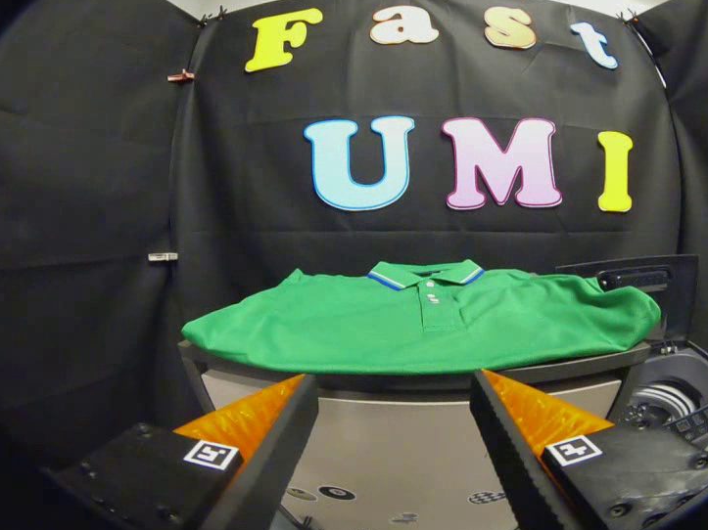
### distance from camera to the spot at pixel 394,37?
77.6 centimeters

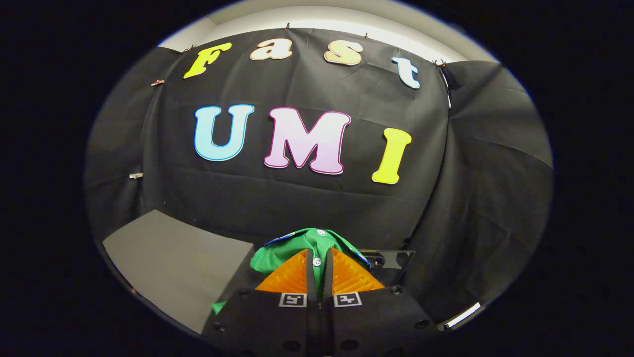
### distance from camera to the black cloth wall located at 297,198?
73.4 centimeters

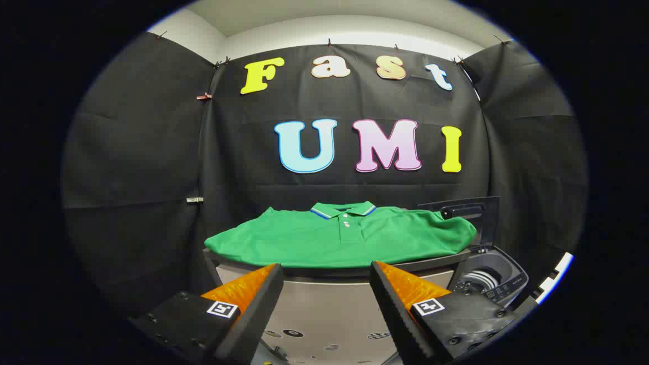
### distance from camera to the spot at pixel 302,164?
89.5 centimeters

